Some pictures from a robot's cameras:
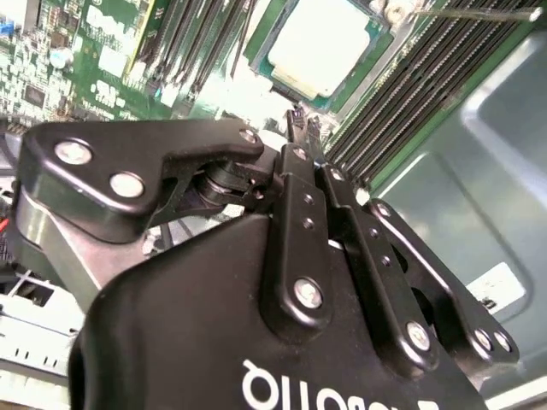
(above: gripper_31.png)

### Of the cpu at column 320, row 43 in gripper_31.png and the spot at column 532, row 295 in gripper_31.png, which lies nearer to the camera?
The spot at column 532, row 295 in gripper_31.png.

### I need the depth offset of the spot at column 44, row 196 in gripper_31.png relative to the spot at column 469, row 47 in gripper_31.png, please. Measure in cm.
-11.1 centimetres.

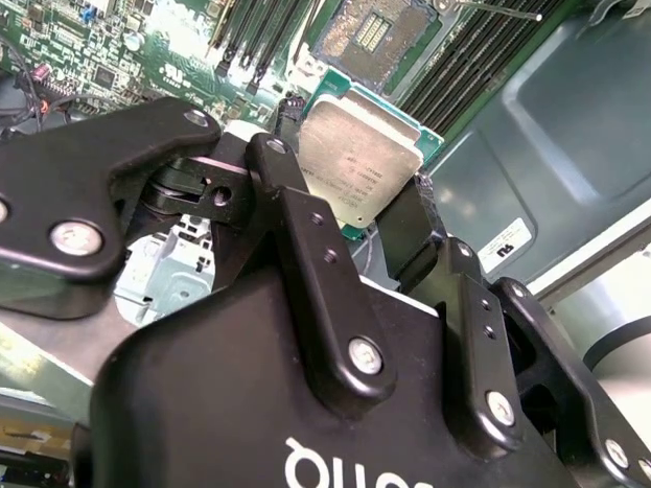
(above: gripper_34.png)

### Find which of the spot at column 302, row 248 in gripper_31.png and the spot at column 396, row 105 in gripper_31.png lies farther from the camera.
The spot at column 396, row 105 in gripper_31.png.

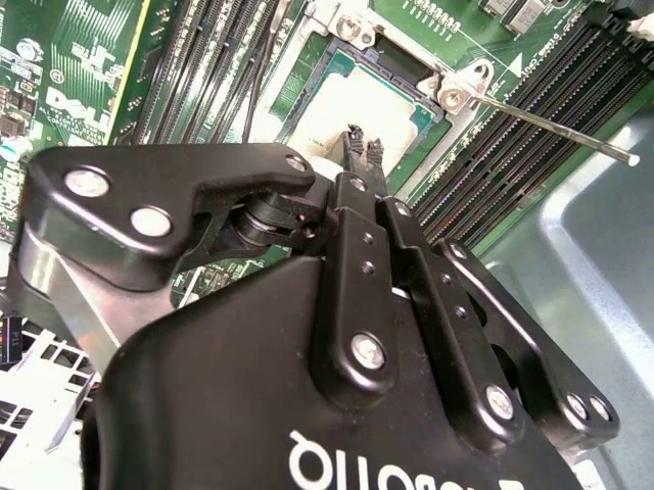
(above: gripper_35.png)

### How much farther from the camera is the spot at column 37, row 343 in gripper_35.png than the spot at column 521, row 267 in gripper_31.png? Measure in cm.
11.2 centimetres.

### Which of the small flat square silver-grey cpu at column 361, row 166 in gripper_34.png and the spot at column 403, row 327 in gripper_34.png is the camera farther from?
The small flat square silver-grey cpu at column 361, row 166 in gripper_34.png.

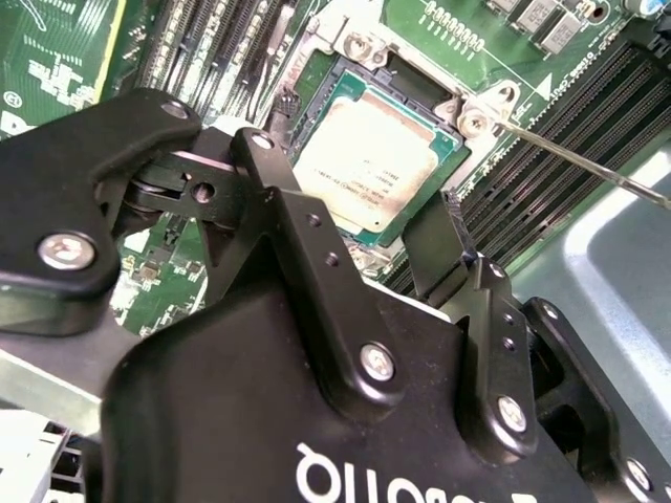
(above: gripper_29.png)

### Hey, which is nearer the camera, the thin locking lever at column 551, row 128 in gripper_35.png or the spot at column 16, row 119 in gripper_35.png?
The thin locking lever at column 551, row 128 in gripper_35.png.

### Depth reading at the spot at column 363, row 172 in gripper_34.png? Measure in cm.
14.8 centimetres.

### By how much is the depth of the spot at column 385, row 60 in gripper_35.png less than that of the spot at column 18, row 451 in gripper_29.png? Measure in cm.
5.7 centimetres.

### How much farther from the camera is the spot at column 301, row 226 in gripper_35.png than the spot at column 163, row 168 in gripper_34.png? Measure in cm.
2.2 centimetres.

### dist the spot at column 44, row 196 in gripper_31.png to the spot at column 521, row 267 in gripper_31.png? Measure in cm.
15.8 centimetres.

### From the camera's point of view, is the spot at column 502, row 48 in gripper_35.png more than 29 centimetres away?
No.

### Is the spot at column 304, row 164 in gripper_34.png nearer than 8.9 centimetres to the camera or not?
No.

